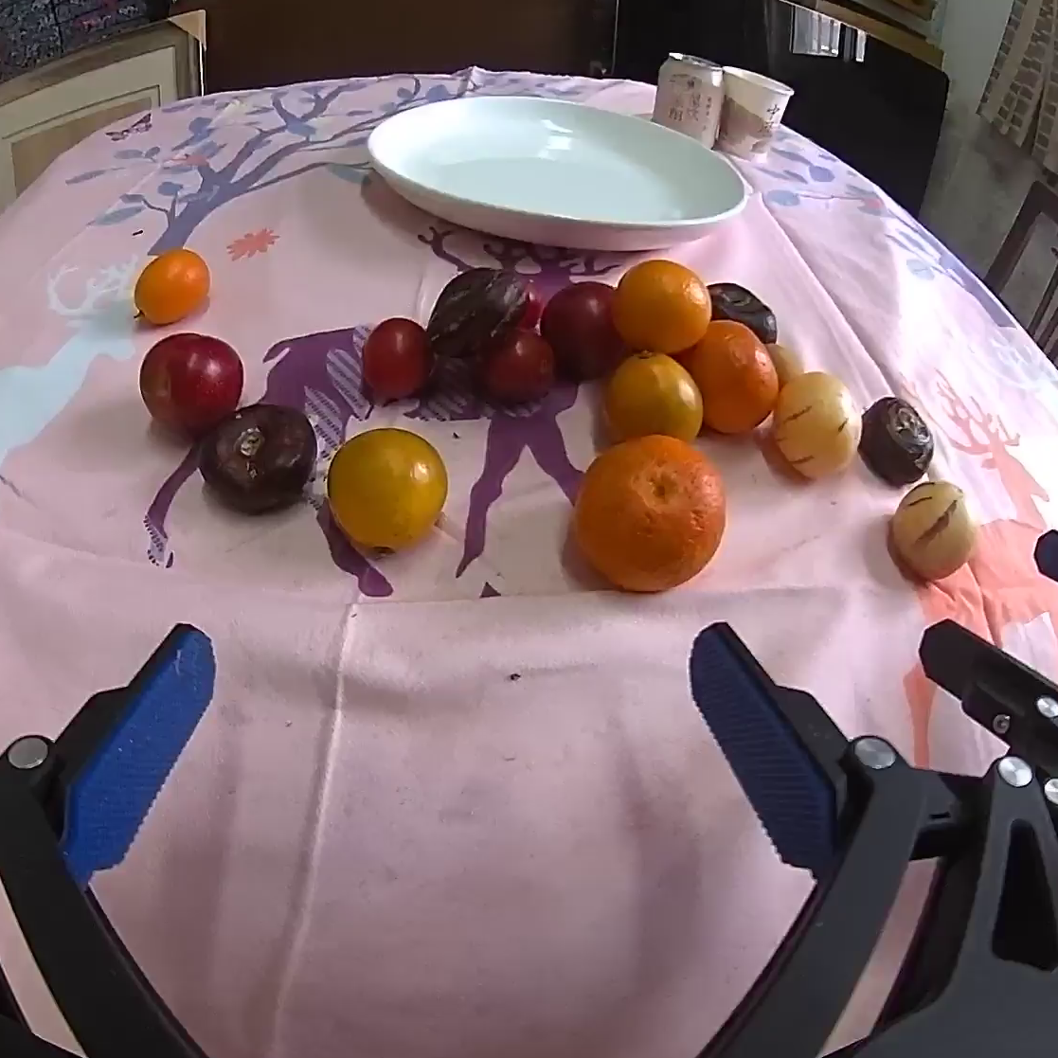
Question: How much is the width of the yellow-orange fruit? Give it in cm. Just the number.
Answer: 3.7

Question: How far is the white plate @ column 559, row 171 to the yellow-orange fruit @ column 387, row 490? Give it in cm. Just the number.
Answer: 32.5

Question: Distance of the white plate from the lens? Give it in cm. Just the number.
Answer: 38.2

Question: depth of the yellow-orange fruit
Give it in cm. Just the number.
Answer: 16.7

